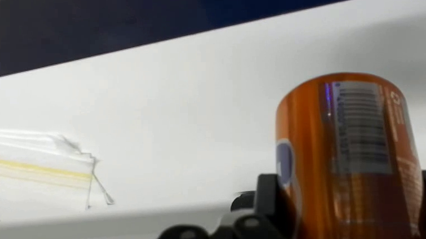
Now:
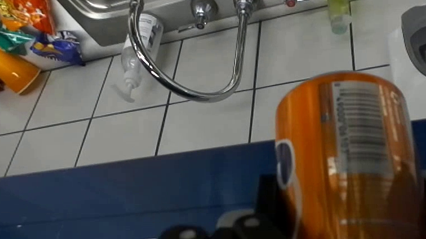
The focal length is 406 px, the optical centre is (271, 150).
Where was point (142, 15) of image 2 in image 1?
out of view
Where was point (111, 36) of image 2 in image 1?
out of view
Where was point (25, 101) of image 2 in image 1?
out of view
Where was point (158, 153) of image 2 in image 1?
hidden
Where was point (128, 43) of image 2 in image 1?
out of view
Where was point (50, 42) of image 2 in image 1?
out of view
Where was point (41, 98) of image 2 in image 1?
out of view
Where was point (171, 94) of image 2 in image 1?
hidden
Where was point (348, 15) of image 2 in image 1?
out of view
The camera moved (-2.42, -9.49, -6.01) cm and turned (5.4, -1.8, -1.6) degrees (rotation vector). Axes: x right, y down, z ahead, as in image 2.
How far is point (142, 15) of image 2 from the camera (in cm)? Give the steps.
Match in image 1: out of view, so can't triangulate
Depth by eye ≈ 92.6 cm
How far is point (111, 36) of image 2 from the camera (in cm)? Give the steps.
Match in image 1: out of view, so can't triangulate
Depth by eye ≈ 99.3 cm
